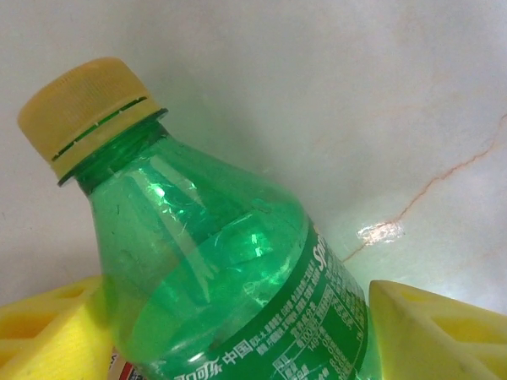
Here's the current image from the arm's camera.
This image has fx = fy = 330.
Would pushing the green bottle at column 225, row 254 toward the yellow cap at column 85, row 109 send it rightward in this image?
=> No
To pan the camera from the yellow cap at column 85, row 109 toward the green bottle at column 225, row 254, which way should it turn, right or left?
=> Right
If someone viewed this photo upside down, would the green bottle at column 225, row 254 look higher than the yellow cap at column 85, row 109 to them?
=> Yes
